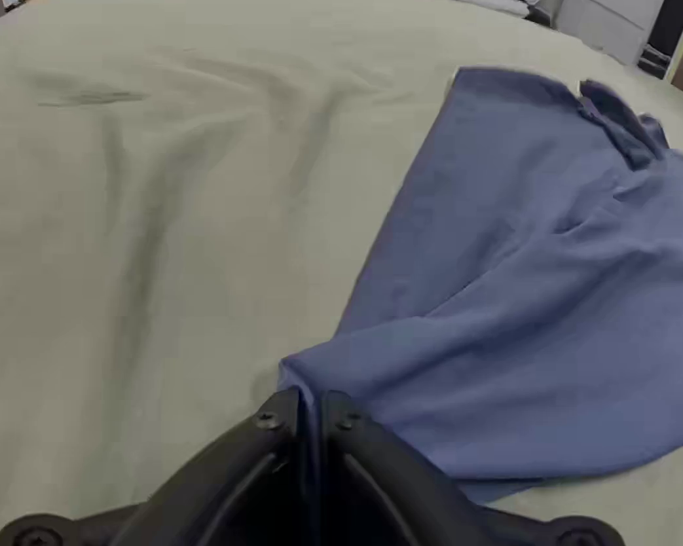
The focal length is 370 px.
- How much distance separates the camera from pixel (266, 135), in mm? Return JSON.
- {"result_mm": 231}
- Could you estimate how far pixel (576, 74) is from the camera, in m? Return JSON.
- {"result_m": 0.511}
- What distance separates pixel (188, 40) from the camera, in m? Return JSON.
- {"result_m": 0.330}
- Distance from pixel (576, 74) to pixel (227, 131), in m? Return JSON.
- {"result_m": 0.625}
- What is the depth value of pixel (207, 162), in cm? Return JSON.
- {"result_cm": 20.5}
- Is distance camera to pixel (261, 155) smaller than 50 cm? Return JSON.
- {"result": true}
